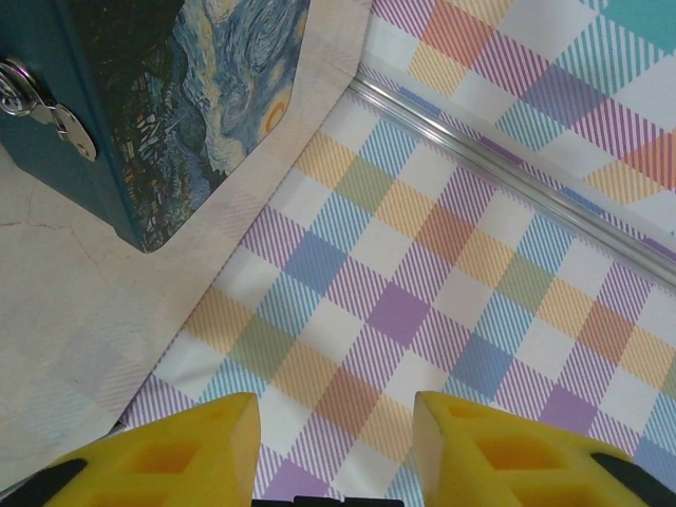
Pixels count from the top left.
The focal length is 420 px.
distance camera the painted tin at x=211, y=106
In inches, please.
6.7
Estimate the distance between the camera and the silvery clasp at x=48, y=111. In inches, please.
5.0
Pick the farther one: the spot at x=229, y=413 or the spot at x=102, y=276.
spot at x=102, y=276
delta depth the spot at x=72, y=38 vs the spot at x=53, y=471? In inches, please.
1.4
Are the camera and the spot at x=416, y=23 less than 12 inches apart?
nope
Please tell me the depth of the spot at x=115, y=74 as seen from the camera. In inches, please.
4.4
